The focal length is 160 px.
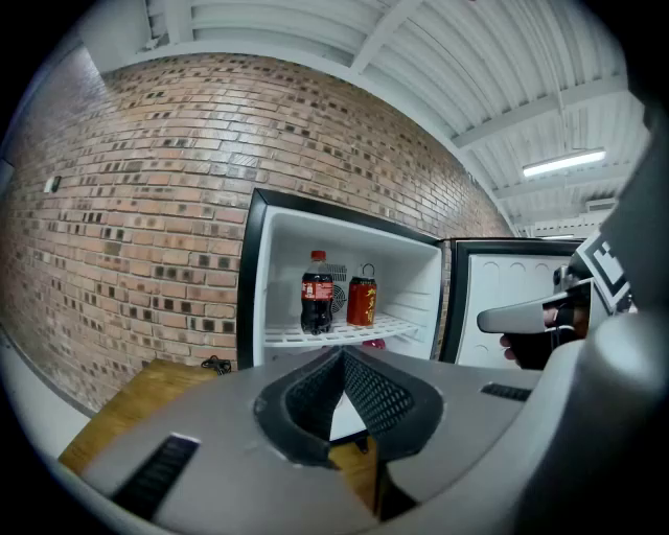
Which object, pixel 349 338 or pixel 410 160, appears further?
pixel 410 160

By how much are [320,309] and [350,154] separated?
30.78 inches

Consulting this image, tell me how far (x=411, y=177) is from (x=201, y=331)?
1349 mm

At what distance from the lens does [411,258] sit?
0.40m

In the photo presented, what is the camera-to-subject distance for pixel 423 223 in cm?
92.6

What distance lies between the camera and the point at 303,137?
23.90 inches

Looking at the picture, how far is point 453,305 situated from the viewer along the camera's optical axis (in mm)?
287

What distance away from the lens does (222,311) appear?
0.50 m

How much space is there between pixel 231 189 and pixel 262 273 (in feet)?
1.76

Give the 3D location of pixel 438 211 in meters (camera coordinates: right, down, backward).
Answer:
(0.754, -0.397, -1.005)

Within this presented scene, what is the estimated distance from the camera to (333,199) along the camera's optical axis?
67.2cm

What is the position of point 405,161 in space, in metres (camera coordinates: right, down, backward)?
(0.446, -0.671, -0.858)

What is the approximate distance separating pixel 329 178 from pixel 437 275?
59.7 cm

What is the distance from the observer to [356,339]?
285 millimetres

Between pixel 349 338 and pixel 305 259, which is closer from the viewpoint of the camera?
pixel 349 338

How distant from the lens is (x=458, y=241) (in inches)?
11.51

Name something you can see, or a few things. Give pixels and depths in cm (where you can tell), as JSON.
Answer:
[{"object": "white wire shelf", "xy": [303, 335]}, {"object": "dark cola bottle", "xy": [317, 293], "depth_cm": 28.0}, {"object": "red can", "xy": [362, 301], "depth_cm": 33.6}]

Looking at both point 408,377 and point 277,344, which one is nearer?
point 408,377
